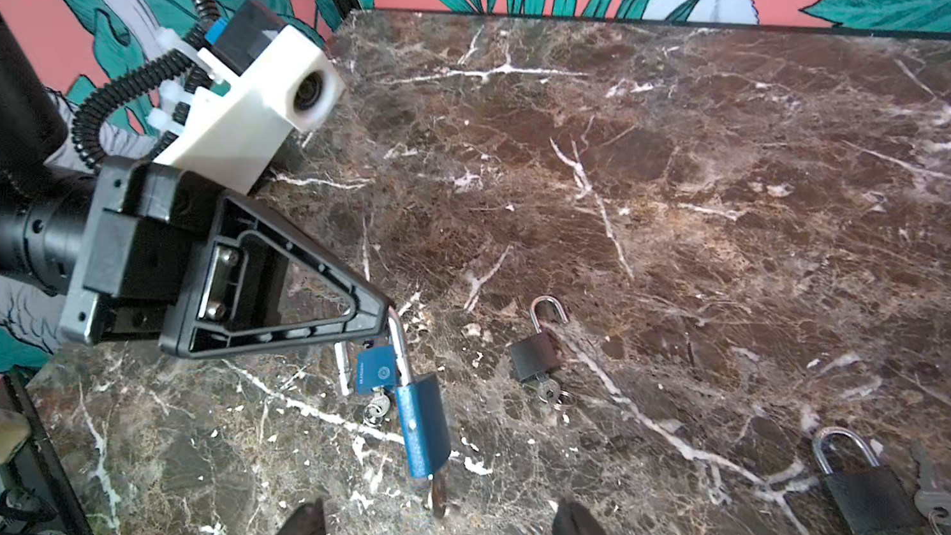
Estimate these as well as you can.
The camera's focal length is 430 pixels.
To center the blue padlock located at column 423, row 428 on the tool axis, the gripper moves 0.3 cm to the left and 4.0 cm down.
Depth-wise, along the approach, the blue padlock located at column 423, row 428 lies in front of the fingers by 6.8 cm.
